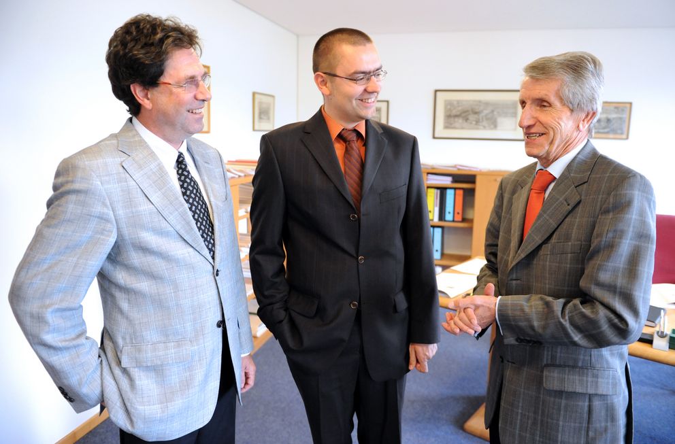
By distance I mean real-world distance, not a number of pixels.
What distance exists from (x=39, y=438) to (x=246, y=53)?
3306 mm

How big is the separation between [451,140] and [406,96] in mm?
711

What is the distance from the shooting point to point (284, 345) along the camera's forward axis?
5.31ft

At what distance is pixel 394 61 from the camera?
17.9ft

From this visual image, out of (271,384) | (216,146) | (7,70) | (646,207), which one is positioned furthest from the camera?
(216,146)

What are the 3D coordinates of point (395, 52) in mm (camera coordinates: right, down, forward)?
(652, -1906, 5453)

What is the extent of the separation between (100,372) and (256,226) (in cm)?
64

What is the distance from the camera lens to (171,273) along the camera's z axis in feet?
4.28

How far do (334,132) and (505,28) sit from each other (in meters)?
4.21

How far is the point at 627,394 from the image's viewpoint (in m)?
1.31

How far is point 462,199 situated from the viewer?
5.21 meters

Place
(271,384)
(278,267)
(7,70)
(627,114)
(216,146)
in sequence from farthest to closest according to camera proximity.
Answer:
(627,114) → (216,146) → (271,384) → (7,70) → (278,267)

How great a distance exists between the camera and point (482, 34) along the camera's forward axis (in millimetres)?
5195

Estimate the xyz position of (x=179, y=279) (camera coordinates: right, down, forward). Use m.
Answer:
(-0.43, 0.15, 1.32)

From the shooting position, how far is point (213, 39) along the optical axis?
3.78 meters

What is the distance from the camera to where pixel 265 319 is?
1.66m

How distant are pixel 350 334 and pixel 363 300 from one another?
127 millimetres

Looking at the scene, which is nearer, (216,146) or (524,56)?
(216,146)

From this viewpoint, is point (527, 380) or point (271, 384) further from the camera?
point (271, 384)

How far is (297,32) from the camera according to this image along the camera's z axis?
5465mm

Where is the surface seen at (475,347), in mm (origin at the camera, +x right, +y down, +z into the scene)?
(1098, 998, 3877)

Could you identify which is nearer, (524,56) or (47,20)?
(47,20)

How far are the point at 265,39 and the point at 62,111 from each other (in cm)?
271
